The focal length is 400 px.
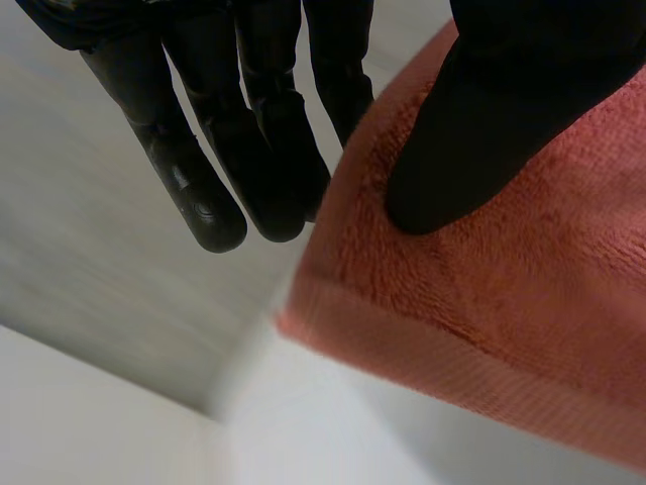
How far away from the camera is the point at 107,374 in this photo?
0.526 m

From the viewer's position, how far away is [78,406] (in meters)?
0.442

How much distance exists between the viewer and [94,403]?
46.2cm

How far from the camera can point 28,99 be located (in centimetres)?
47.1

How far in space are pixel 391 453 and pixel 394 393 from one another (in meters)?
0.047

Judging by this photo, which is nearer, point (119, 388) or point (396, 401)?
point (396, 401)

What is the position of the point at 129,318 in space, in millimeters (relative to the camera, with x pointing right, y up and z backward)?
(-269, -101, -545)

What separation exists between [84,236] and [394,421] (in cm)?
44.5

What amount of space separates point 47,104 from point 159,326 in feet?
1.036

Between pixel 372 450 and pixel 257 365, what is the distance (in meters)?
0.314

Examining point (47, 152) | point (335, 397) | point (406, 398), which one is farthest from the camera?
point (47, 152)

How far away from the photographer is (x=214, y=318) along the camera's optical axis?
58.3cm

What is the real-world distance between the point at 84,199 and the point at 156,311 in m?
0.176

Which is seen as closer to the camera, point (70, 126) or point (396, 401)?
point (396, 401)

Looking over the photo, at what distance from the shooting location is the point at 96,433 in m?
0.421

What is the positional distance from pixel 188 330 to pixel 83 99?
333 mm

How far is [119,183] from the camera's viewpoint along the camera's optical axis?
20.30 inches

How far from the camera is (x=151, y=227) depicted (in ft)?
1.759

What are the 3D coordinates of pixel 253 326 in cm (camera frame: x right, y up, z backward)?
(-10.7, -12.3, -60.4)

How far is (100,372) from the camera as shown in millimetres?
522

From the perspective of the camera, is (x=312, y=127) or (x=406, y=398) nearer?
(x=406, y=398)

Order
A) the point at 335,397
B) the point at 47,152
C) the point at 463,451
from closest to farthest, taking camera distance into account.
the point at 463,451 → the point at 335,397 → the point at 47,152

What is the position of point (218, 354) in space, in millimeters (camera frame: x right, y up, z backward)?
(-158, -162, -593)
